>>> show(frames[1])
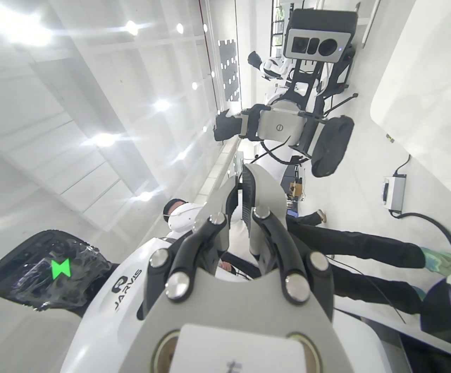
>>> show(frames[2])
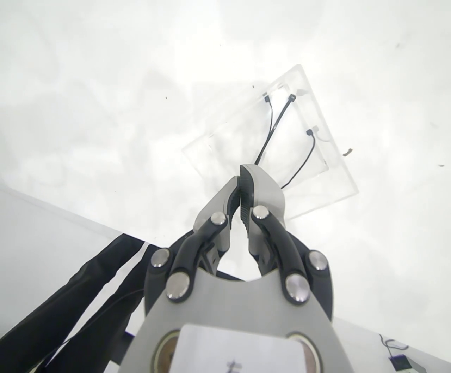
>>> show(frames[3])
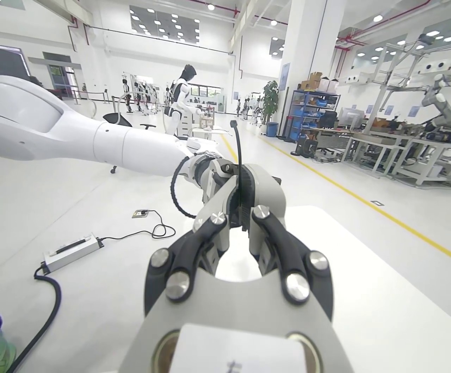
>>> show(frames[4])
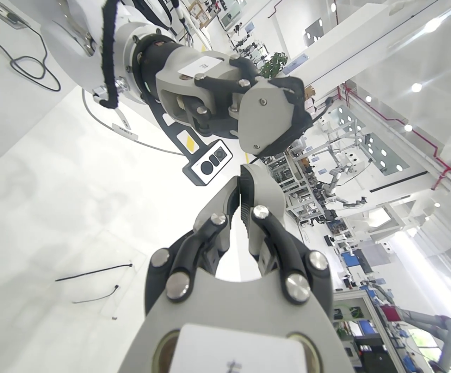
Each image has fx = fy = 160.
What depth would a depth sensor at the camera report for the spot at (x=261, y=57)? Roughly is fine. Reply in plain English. 5.9 meters.
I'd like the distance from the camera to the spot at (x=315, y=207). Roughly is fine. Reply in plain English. About 4.1 meters from the camera.
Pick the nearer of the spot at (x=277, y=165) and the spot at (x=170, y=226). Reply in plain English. The spot at (x=170, y=226), I think.
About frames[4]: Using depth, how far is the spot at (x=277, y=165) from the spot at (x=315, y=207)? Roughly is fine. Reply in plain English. Looks like 1.5 meters.
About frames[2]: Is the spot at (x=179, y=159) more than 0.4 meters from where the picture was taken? No
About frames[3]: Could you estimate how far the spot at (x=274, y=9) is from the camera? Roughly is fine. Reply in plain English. It's 5.5 meters away.
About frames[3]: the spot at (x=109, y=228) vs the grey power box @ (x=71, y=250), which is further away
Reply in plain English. Probably the spot at (x=109, y=228).
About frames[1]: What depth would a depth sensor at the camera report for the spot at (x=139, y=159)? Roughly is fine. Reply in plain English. 4.3 meters.
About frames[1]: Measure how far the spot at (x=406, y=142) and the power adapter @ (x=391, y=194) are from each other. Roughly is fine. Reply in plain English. Best guess: 1.2 meters.
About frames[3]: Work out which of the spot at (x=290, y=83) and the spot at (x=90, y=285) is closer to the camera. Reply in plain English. The spot at (x=90, y=285) is in front.
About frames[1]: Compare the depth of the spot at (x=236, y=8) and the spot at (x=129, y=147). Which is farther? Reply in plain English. The spot at (x=236, y=8) is further away.
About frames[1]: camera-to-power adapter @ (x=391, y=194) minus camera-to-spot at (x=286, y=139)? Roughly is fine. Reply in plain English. 1.0 meters, approximately.
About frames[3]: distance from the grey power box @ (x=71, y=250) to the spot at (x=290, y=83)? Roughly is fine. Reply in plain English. 5.8 meters
